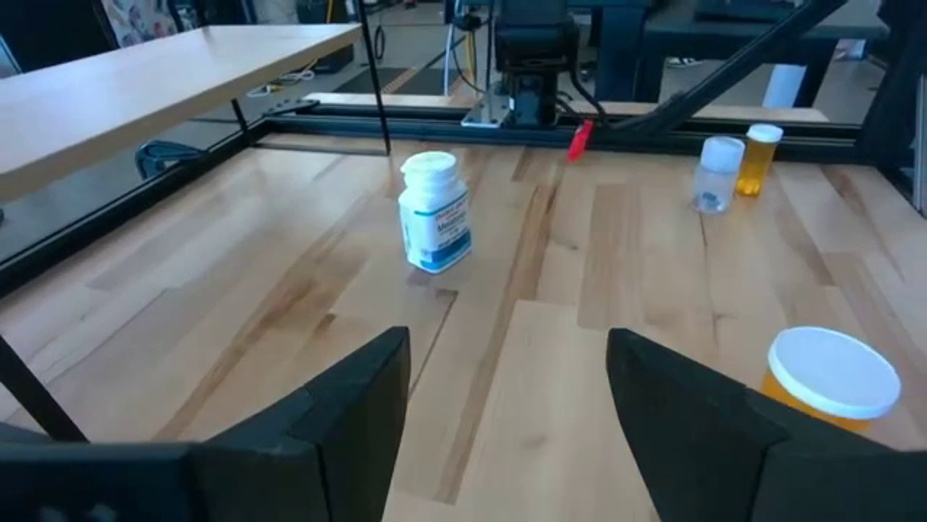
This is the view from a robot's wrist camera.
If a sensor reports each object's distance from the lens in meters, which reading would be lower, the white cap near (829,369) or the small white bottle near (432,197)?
the white cap
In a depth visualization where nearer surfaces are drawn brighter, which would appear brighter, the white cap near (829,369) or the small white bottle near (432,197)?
the white cap
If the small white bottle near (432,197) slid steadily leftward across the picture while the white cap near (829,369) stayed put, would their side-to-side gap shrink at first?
no
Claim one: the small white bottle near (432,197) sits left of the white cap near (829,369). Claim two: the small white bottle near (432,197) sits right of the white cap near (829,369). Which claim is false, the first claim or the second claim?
the second claim
